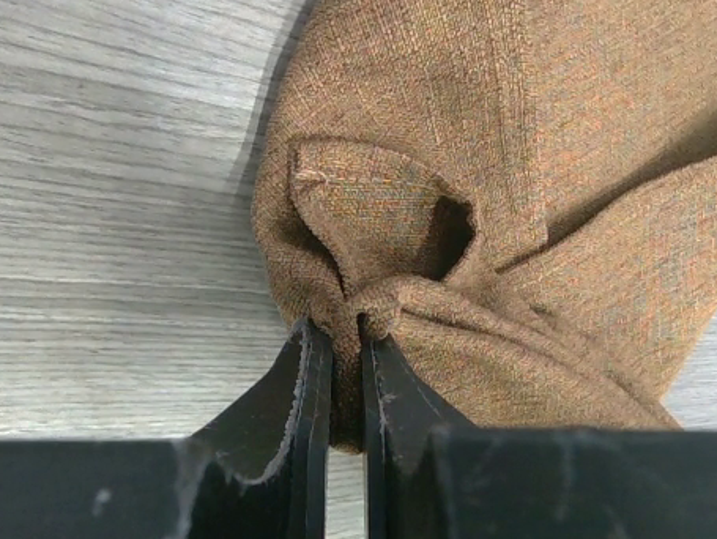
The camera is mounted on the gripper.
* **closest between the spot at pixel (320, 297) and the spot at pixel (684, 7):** The spot at pixel (320, 297).
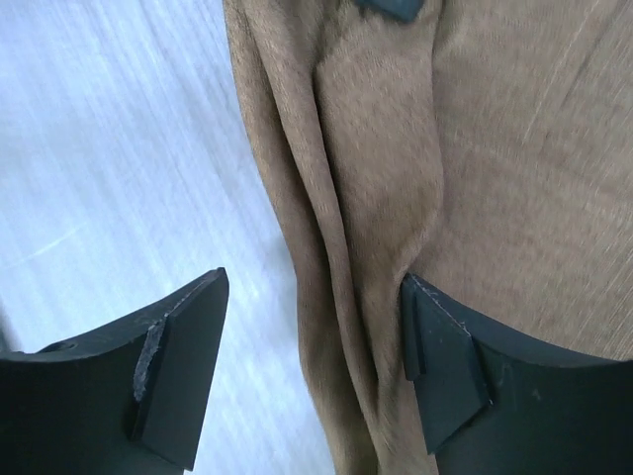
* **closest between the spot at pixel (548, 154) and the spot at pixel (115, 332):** The spot at pixel (115, 332).
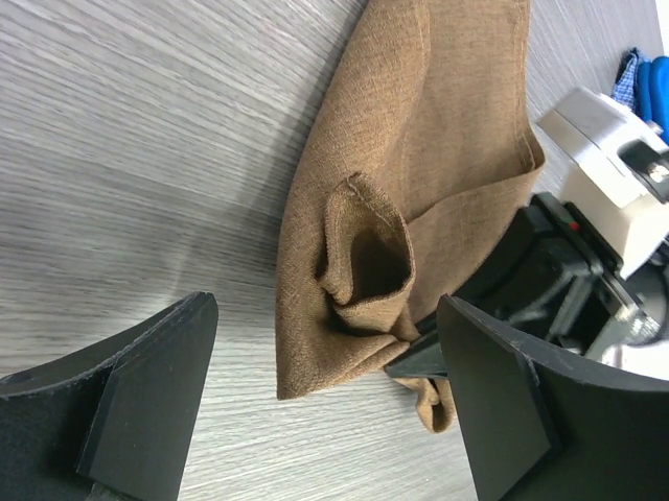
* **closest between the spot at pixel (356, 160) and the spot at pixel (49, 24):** The spot at pixel (49, 24).
